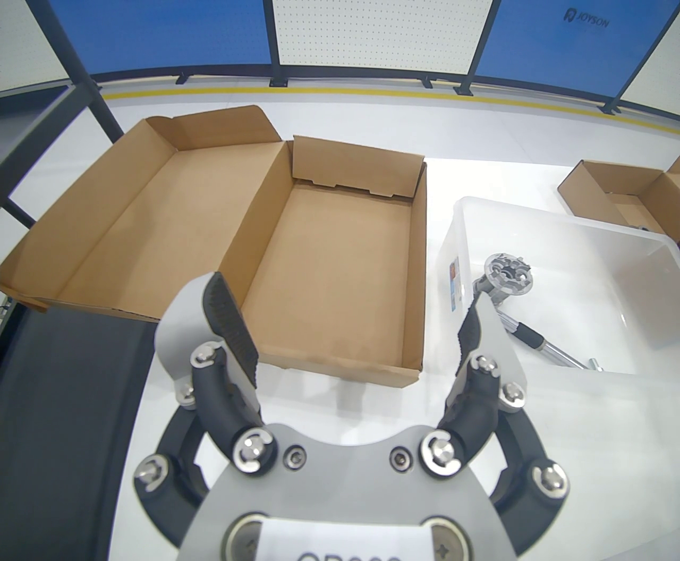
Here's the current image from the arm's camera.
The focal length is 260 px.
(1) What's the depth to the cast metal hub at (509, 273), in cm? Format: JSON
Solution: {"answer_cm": 29.8}
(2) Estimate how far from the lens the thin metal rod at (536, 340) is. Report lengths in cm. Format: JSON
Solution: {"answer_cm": 29.3}
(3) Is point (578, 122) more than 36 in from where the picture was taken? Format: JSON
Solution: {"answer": true}
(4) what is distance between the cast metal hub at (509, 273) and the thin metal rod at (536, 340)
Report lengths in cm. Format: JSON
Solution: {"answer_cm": 8.5}
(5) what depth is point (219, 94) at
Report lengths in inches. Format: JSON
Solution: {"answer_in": 60.9}
